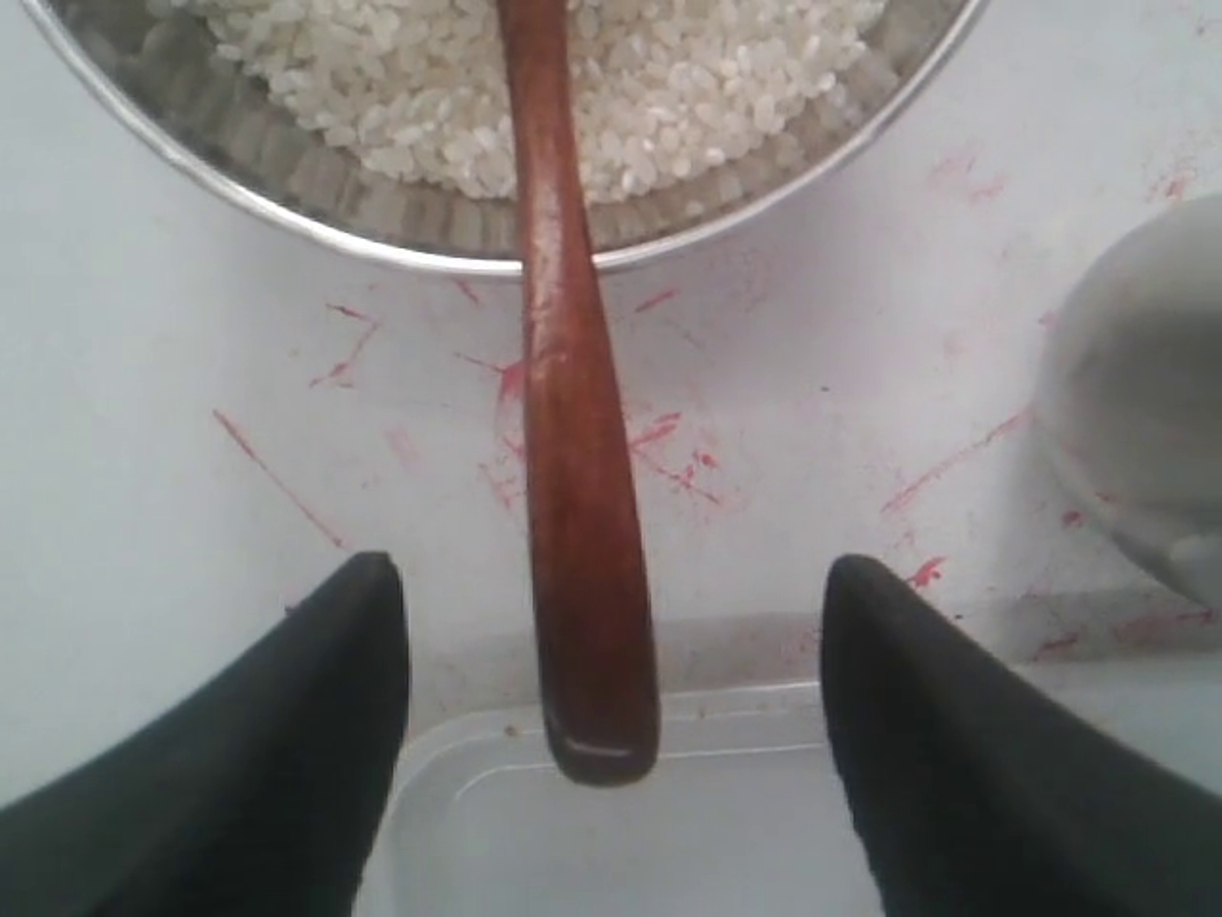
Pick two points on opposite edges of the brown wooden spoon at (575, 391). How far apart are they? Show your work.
Real size ≈ 1.2 cm
Edge pixels: (523, 395), (617, 388)
Apparent size = √((617 − 523)² + (395 − 388)²) = 94 px
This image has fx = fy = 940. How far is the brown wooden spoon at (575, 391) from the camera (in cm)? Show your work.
Depth = focal length × real size / apparent size = 940 × 1.2 / 94 = 12.0 cm
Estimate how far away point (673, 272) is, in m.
0.194
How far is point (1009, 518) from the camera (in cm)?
20.3
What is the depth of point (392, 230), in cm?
12.7
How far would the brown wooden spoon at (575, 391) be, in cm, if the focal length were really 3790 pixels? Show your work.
Depth = focal length × real size / apparent size = 3790 × 1.2 / 94 = 48.4 cm
